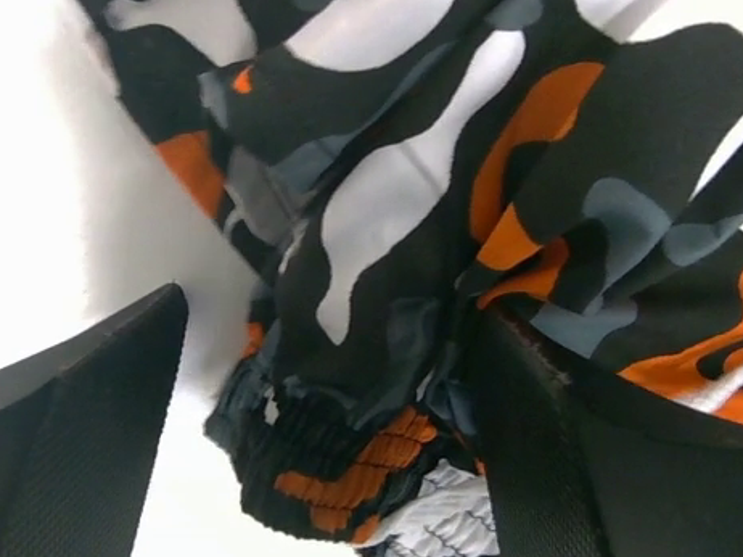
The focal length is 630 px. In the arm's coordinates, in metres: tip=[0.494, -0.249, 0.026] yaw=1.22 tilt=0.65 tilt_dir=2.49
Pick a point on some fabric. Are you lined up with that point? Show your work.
Fabric: at (536, 74)
Spot straight below the gripper: (319, 286)
Error right in the picture ≈ 0.025 m
Error up in the picture ≈ 0.052 m
Picture right, in the arm's axes = (cos(yaw), sin(yaw)) = (cos(1.22), sin(1.22)) = (0.344, 0.939)
Picture up, in the arm's axes = (-sin(yaw), cos(yaw)) = (-0.939, 0.344)
Move = error right × picture right + error up × picture up = 0.025 × (0.344, 0.939) + 0.052 × (-0.939, 0.344) = (-0.040, 0.041) m
Target = tip + move = (0.494, -0.249) + (-0.040, 0.041) = (0.454, -0.208) m
Distance to move = √((-0.040)² + 0.041²) = 0.057 m
Lined up (within 0.02 m)? 0.057 ≥ 0.02, so no
